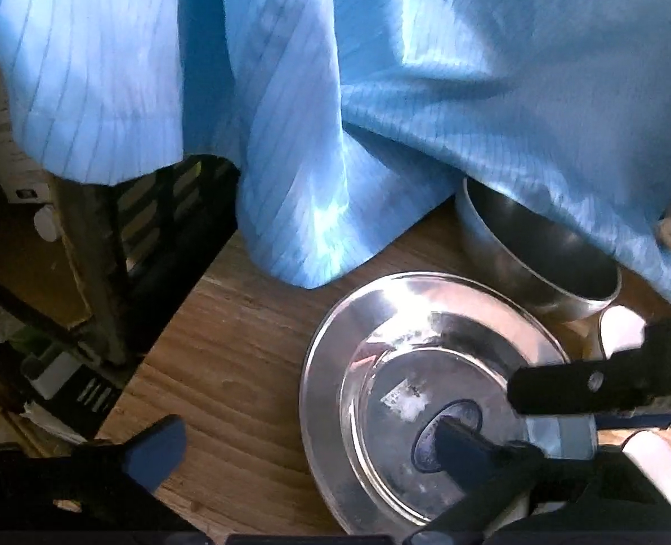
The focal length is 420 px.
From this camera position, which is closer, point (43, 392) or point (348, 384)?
point (348, 384)

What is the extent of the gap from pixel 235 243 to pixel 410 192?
0.108 metres

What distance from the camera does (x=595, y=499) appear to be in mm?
61

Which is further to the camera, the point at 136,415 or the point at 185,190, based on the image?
the point at 185,190

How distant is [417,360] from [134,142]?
0.482ft

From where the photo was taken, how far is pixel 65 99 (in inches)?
2.83

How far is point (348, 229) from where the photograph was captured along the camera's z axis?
21.8 centimetres

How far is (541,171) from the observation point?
0.236m

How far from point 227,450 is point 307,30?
0.147 m

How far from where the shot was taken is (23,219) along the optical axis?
237 mm

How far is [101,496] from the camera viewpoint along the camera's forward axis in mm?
64

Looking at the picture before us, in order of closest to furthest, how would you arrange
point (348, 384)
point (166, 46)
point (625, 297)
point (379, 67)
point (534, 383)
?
point (166, 46) → point (534, 383) → point (348, 384) → point (379, 67) → point (625, 297)

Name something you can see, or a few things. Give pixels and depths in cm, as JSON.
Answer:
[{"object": "shiny steel plate", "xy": [395, 360], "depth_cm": 18.6}, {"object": "steel bowl", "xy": [531, 252], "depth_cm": 25.7}, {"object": "wooden table", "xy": [238, 360], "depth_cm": 17.7}, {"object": "black crate", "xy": [170, 224], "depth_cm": 22.6}]

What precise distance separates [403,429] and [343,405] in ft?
0.096

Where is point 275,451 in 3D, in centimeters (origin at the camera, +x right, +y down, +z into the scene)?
(-2.3, 6.9, 15.3)

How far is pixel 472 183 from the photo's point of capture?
9.53 inches

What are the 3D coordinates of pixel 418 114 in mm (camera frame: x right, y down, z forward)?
(50, -94, 237)

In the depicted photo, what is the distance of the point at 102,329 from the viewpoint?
186mm
